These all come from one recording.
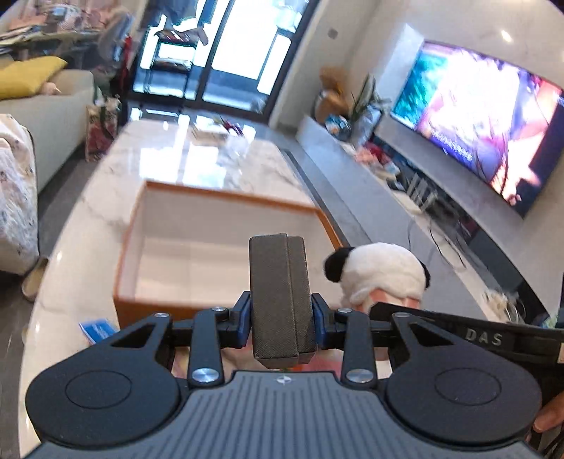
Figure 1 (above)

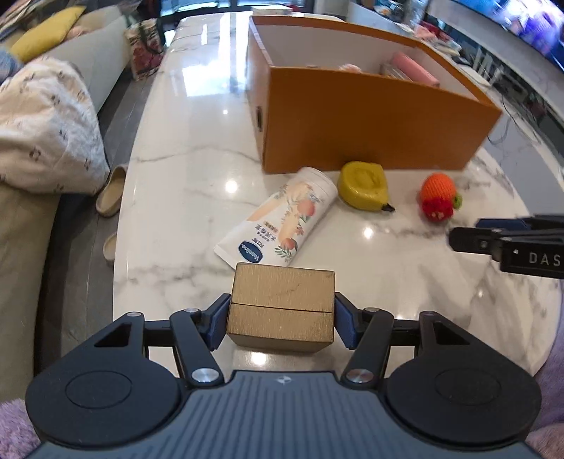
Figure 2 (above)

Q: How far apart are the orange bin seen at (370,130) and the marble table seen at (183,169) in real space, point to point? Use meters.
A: 0.200 m
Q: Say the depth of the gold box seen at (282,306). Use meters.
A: 0.134 m
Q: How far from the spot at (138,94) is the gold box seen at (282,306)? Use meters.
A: 1.370 m
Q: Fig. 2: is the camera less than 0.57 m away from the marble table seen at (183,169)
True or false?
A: true
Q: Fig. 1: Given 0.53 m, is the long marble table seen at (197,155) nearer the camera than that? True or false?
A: false
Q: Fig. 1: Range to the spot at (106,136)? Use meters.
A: 1.185 m
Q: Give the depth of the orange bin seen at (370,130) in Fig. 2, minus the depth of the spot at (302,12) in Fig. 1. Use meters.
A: -1.855 m
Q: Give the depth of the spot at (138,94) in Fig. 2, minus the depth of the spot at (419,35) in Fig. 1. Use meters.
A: -0.394 m
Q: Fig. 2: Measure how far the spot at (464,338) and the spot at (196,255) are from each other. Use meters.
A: 0.203 m
